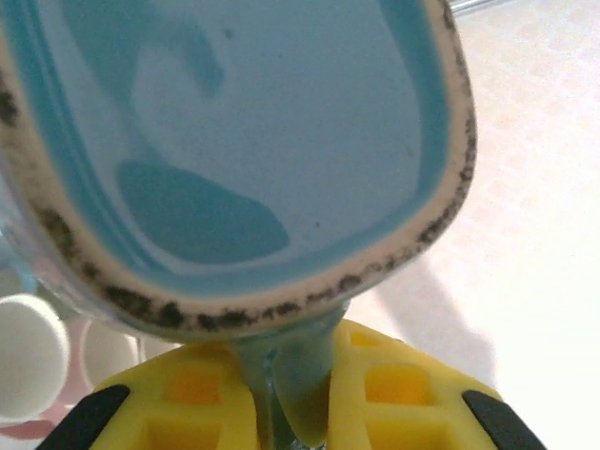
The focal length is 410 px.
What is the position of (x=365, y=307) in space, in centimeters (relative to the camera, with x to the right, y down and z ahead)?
(10.7, 13.4, 68.0)

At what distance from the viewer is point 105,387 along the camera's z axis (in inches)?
2.51

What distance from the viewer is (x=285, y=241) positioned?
61mm

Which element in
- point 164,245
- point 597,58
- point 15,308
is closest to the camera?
point 164,245

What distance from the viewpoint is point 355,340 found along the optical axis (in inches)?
3.23

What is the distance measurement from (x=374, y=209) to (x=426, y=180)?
0.41 inches

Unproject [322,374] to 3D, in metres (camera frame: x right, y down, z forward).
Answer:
(0.004, 0.025, 0.071)

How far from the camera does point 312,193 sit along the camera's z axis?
6.3 centimetres

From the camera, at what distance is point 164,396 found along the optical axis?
0.064 m

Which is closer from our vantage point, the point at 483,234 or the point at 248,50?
the point at 248,50

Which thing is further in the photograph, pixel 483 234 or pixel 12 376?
pixel 483 234

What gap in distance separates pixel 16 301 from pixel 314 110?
0.305 m

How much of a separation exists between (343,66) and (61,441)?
66 millimetres

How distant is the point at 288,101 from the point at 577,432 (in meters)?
0.668

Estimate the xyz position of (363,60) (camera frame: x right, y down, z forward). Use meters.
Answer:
(0.010, -0.027, 0.066)

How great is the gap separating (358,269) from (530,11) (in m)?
0.776

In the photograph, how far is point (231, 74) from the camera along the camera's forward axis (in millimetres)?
60

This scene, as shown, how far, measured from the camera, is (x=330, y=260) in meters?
0.061

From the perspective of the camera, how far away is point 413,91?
68mm

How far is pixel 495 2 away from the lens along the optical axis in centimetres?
66.3

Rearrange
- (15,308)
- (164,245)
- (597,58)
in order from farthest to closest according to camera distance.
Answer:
(597,58), (15,308), (164,245)

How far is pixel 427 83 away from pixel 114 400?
7.0 cm

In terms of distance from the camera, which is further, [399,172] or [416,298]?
[416,298]
